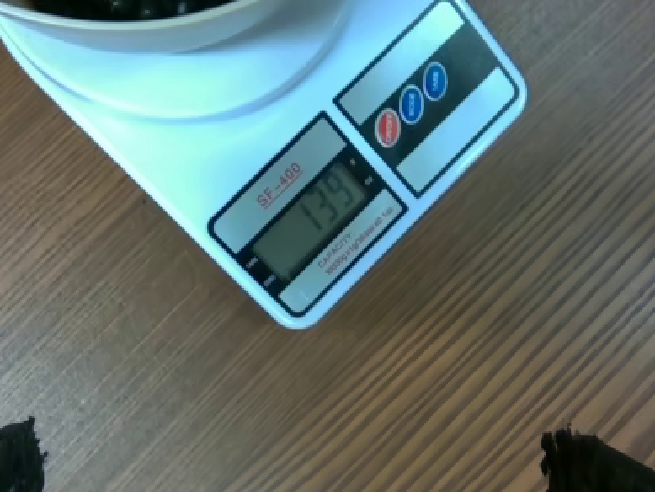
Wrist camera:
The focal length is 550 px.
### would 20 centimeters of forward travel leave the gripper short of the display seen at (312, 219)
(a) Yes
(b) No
(b)

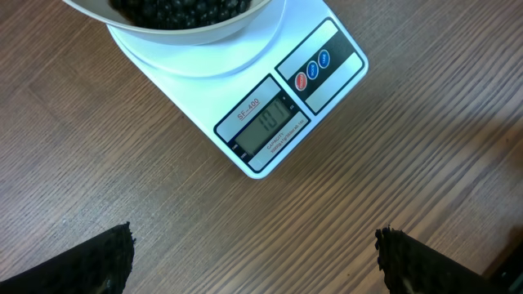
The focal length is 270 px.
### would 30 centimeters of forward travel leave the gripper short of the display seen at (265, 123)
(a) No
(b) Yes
(a)

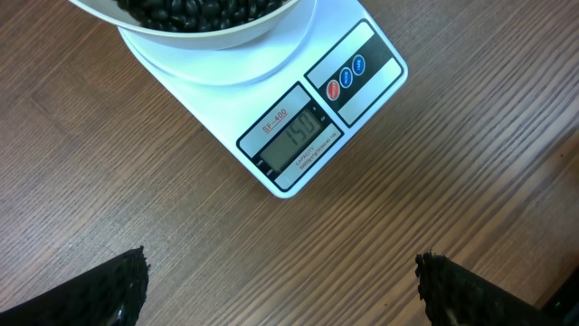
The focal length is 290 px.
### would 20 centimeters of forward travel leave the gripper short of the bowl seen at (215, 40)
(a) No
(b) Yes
(a)

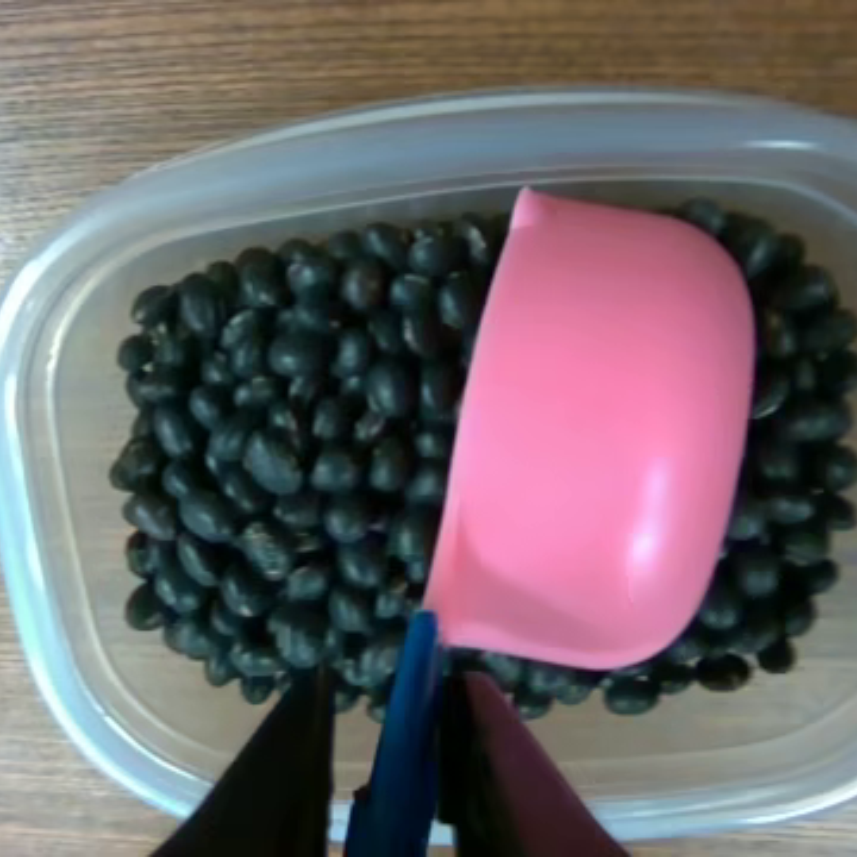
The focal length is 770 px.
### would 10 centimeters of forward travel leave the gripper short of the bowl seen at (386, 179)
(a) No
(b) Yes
(a)

